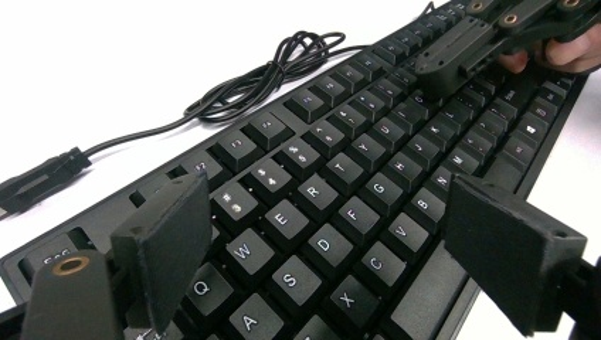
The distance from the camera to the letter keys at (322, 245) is 12 centimeters.
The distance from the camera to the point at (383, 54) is 21 centimeters.
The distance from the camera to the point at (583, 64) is 20 centimeters.
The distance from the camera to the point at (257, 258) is 11 centimeters.
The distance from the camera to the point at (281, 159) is 14 centimeters.
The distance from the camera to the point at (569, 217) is 17 centimeters.
